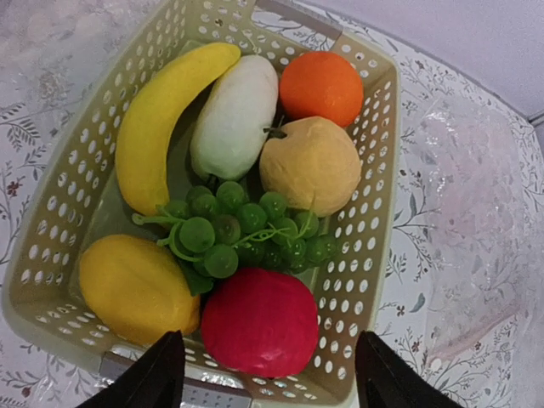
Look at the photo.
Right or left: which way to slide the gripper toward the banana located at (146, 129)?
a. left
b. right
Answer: a
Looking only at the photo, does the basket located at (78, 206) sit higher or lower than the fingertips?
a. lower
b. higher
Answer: b
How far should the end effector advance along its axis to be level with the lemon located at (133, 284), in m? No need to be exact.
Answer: 0.05 metres.
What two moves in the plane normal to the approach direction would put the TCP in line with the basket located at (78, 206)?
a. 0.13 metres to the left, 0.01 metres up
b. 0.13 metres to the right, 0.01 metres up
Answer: a
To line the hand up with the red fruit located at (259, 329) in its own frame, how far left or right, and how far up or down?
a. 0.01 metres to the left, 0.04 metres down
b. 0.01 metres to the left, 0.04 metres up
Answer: a
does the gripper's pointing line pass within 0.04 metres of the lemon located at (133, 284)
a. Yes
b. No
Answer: b
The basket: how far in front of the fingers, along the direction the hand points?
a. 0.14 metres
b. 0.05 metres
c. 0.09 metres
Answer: c
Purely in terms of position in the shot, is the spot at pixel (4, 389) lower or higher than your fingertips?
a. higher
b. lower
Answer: b
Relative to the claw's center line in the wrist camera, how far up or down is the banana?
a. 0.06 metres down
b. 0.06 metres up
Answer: b
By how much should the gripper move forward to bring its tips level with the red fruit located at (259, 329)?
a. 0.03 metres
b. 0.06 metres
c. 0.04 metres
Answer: c
